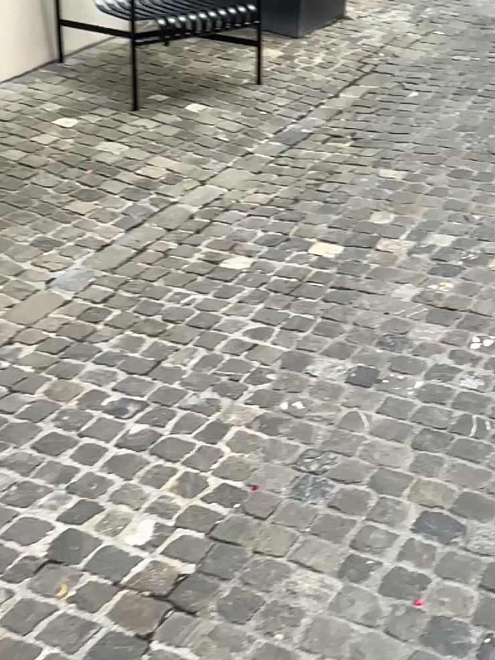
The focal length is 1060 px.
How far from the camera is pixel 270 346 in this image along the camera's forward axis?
306 centimetres

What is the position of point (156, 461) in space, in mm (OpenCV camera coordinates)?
(-224, 321, 2582)

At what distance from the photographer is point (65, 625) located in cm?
208

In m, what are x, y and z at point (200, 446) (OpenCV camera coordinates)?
(-0.12, 0.29, 2.63)

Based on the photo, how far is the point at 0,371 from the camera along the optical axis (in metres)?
3.02

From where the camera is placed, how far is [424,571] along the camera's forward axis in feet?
7.04

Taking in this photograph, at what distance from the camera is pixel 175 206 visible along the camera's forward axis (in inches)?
159

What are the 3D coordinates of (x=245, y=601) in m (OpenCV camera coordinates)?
(-0.01, 0.55, 2.11)

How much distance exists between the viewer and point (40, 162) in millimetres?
4415

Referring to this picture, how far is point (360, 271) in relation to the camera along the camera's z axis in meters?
3.46

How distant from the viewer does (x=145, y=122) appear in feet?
16.1

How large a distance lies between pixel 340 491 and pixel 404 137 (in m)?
2.59

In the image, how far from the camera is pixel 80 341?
10.4ft
